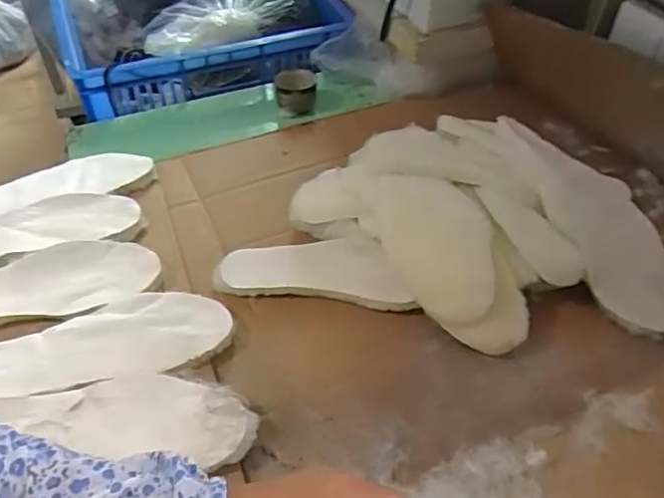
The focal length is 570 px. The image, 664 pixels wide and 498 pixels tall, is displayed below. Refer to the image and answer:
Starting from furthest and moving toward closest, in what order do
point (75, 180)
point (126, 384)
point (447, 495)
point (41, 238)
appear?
point (75, 180) > point (41, 238) > point (126, 384) > point (447, 495)

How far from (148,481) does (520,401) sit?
0.356m

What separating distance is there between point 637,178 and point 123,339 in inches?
26.68

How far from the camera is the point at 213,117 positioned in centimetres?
92.4

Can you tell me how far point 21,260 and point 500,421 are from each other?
1.710 feet

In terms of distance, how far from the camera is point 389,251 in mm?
610

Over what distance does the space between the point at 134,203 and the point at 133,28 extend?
664 millimetres

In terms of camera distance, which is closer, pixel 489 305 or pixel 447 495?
pixel 447 495

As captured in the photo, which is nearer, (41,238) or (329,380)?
(329,380)

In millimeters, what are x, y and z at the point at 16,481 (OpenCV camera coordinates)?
(-159, 117, 275)

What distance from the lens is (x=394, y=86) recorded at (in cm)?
89.7

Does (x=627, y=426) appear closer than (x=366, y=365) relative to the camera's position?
Yes

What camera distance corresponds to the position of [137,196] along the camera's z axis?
2.328ft

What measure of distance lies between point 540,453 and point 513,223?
252 mm

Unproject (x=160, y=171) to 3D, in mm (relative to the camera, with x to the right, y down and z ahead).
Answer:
(-237, -107, 771)

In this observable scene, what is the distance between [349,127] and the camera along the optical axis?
2.832 feet

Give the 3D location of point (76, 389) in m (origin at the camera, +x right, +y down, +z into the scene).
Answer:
(-0.234, 0.129, 0.504)

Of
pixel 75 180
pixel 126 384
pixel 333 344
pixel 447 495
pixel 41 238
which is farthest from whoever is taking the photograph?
pixel 75 180

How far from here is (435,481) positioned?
0.424m

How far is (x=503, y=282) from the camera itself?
541 mm

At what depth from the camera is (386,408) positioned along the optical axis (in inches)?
20.49

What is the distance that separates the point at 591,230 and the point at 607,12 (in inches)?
13.99

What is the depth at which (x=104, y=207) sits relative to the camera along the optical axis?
676mm
